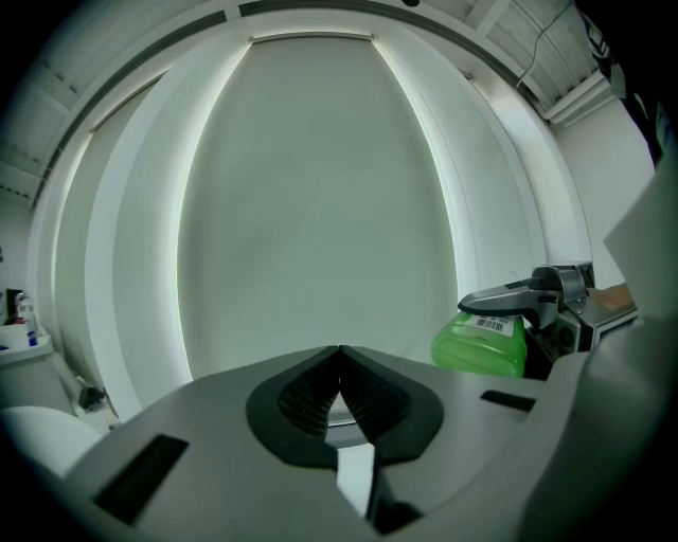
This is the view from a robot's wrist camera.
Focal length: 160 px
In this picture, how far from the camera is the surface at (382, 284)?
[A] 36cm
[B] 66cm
[A] 36cm
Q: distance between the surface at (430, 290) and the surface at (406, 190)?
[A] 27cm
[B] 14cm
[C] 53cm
[A] 27cm
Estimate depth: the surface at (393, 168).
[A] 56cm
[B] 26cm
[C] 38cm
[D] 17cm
[C] 38cm
